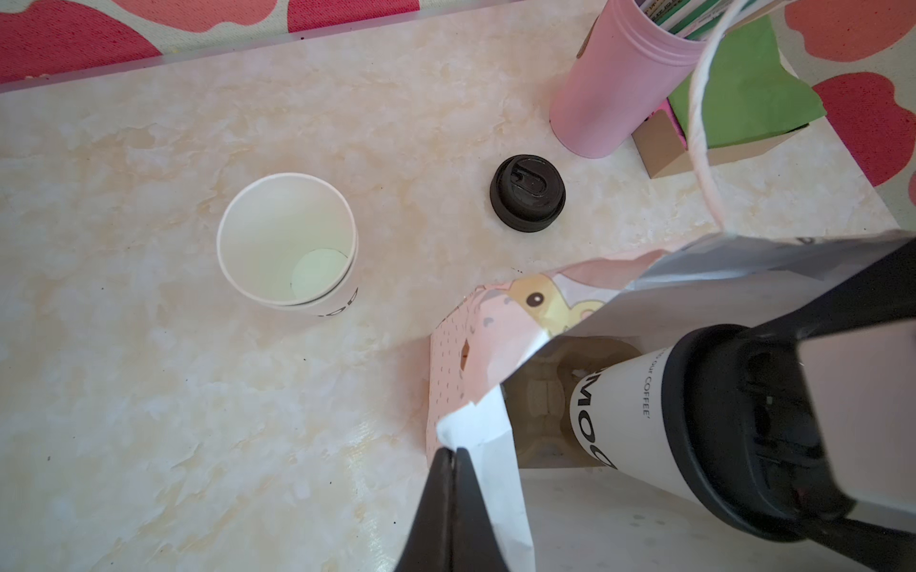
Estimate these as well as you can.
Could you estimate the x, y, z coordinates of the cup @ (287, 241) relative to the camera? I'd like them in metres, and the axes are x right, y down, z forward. (-0.144, -0.032, 0.282)
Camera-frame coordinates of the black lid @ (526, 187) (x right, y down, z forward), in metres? (0.086, -0.100, 0.368)
